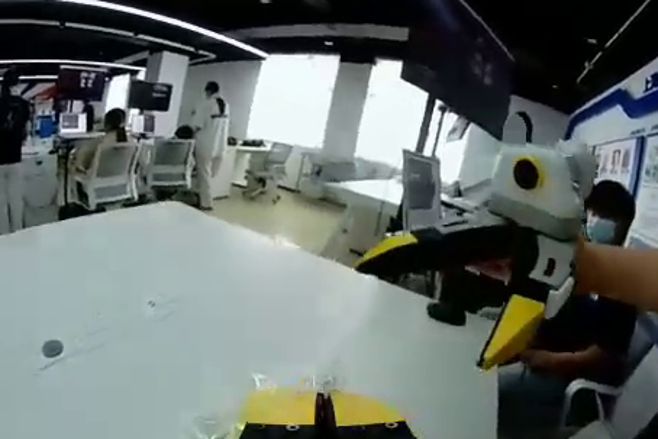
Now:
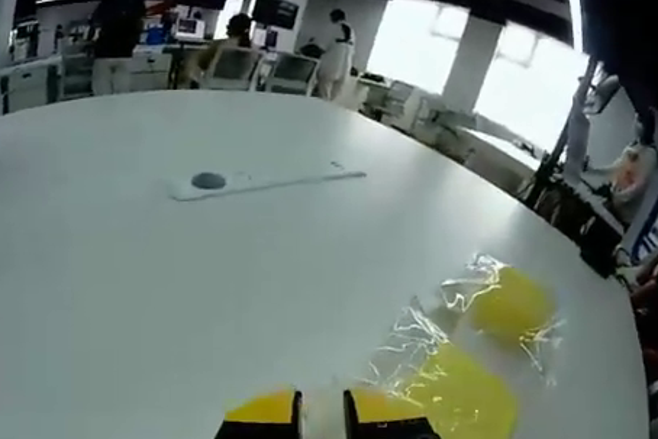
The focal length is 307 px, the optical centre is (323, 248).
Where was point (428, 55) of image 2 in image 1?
[304, 109]
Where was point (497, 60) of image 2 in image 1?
[370, 100]
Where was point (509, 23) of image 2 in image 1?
[378, 62]
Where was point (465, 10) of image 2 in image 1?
[336, 58]
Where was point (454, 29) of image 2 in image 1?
[327, 78]
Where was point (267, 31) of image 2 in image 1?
[144, 116]
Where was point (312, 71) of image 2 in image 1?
[188, 154]
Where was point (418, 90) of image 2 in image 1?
[297, 148]
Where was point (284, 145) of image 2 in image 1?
[115, 290]
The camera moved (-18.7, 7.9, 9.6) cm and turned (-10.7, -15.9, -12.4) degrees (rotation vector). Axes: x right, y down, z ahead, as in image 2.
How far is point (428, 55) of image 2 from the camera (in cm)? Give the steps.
Same point in image 1: (304, 109)
Lens distortion: too large to triangulate
Estimated depth ~ 426.7 cm
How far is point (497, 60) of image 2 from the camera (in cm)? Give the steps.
Same point in image 1: (370, 100)
Lens distortion: too large to triangulate
Estimated depth ~ 353.7 cm
